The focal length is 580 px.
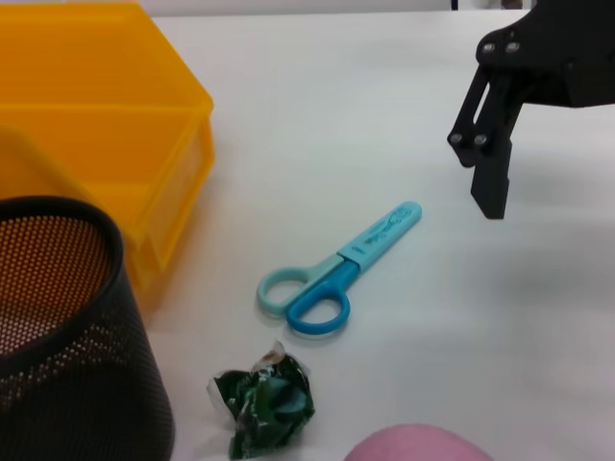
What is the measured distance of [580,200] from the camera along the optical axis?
14.49 inches

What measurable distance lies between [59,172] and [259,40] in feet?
1.306

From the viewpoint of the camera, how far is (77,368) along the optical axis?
18.0 centimetres

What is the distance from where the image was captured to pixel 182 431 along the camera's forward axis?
257 millimetres

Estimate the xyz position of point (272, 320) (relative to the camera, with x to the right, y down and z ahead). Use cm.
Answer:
(-1.5, 4.5, 30.3)

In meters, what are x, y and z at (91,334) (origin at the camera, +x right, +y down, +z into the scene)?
(-0.064, 0.031, 0.179)

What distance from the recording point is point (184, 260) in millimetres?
344

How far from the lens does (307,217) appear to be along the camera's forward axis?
0.370 metres

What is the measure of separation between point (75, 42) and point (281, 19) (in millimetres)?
335

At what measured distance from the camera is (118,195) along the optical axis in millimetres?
391

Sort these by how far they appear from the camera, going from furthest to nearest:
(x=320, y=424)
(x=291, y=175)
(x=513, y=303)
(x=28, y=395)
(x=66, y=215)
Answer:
(x=291, y=175) > (x=513, y=303) > (x=320, y=424) > (x=66, y=215) > (x=28, y=395)

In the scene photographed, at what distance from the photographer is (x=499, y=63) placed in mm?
236

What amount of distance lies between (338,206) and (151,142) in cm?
12.6

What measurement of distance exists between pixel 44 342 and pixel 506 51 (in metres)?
0.197

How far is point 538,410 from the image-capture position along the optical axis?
0.837 ft

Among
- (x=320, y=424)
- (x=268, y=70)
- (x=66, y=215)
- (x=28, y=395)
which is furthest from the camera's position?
(x=268, y=70)

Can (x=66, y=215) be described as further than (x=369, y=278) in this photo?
No

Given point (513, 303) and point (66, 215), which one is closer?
point (66, 215)

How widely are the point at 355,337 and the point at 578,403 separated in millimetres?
102

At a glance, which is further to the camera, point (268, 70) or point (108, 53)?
point (268, 70)

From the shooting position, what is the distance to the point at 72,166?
0.392m

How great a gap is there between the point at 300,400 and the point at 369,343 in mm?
61

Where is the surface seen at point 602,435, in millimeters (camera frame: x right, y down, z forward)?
(125, 84, 245)
